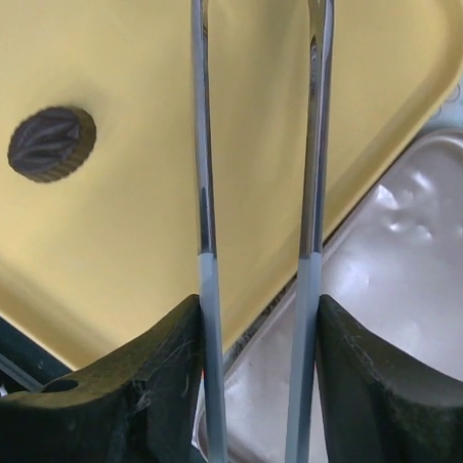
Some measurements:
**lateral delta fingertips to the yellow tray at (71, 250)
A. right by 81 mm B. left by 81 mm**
B. left by 81 mm

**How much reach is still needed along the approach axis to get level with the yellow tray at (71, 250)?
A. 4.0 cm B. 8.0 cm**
A. 4.0 cm

